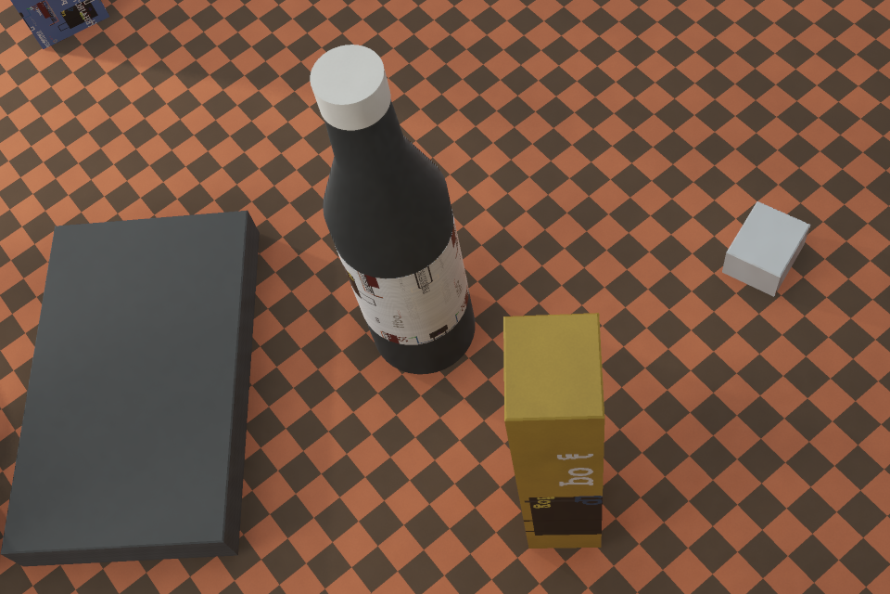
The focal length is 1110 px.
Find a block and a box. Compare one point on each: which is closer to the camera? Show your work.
Block: at (765, 248), depth ≈ 61.6 cm
Box: at (556, 426), depth ≈ 42.1 cm
Depths: 42.1 < 61.6
Closer to the camera: box
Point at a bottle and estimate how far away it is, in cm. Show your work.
Location: (390, 219)
Edge pixels: (330, 231), (446, 186)
Size in the image = √((446 - 330)² + (231 - 186)²) = 124 px
True size ≈ 5.8 cm
Distance = focal length · true size / size in the image = 1110 · 5.8 / 124 = 51.9 cm
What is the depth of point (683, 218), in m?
0.659
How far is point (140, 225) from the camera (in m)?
0.668
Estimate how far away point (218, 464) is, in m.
0.591
